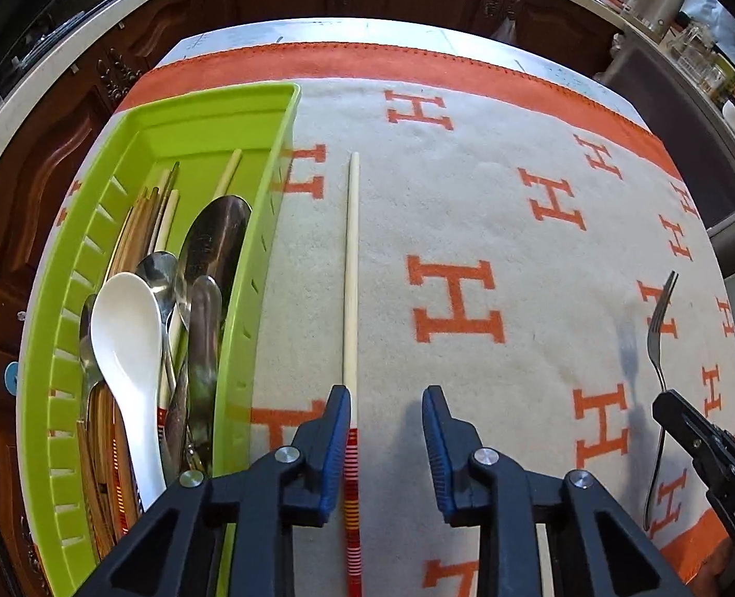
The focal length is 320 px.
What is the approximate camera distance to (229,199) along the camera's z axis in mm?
130

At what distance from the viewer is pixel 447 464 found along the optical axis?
7.4cm

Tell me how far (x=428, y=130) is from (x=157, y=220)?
182mm

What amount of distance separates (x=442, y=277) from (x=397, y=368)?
0.169ft

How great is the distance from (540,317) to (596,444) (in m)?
0.083

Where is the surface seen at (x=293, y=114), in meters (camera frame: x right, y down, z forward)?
(-0.038, -0.094, 0.141)

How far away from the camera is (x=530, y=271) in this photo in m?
0.164

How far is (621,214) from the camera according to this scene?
7.57 inches

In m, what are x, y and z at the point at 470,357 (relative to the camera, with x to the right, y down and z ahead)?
(0.049, 0.028, 0.145)

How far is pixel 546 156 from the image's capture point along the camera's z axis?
0.662ft

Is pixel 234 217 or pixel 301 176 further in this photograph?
pixel 301 176

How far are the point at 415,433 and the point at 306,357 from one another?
60 mm

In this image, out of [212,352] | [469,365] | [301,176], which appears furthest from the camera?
[301,176]

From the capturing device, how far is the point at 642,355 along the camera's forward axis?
0.152 metres

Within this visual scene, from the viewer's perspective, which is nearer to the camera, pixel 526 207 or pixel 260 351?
pixel 260 351

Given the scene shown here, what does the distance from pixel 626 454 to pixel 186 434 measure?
9.37 inches

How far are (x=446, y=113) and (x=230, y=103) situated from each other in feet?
0.497

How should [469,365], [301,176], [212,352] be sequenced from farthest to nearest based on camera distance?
1. [301,176]
2. [469,365]
3. [212,352]

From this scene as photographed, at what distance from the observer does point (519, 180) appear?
0.188 metres

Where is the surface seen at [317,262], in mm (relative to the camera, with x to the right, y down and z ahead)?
(-25, -18, 156)

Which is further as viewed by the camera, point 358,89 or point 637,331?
point 358,89

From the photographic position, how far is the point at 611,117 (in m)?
0.254

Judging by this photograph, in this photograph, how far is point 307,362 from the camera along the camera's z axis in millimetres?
139
